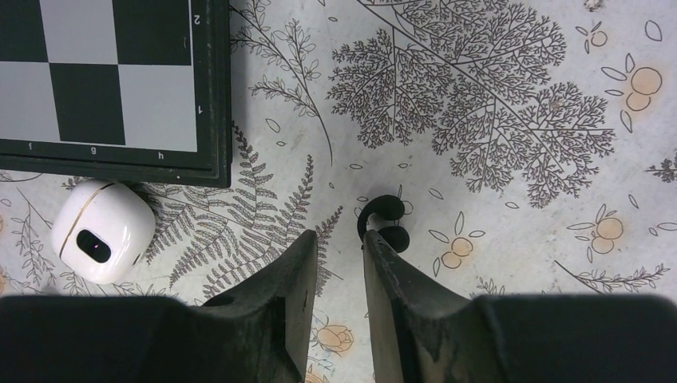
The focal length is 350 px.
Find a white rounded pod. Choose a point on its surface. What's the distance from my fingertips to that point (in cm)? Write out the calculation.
Where the fingertips would meet: pixel (339, 238), depth: about 14.9 cm
White rounded pod: pixel (102, 230), depth: about 16.6 cm
Ahead = object depth - fingertip depth = 16.6 - 14.9 = 1.7 cm
Right of the fingertips: about -11.5 cm
Down from the fingertips: about -0.1 cm
Distance = sqrt(ahead^2 + right^2 + down^2) = sqrt(1.7^2 + (-11.5)^2 + (-0.1)^2) = 11.6 cm
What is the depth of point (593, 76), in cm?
13.5
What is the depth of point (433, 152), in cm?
15.2
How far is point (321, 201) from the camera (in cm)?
16.7
